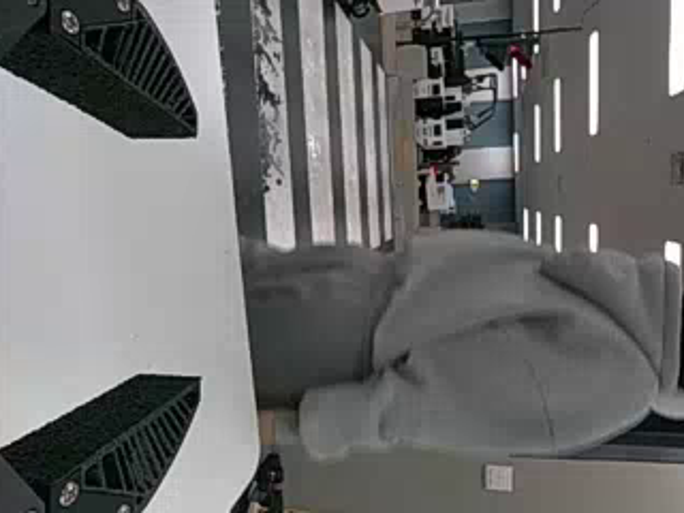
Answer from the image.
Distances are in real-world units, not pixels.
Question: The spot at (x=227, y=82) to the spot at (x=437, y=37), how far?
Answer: Around 710cm.

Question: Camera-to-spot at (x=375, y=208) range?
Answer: Around 528cm.

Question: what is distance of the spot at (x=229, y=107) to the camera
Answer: Around 215cm.

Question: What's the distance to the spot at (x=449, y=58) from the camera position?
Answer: Around 900cm.

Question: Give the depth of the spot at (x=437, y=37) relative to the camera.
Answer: Around 813cm.

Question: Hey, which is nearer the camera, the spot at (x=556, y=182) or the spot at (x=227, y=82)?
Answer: The spot at (x=227, y=82).

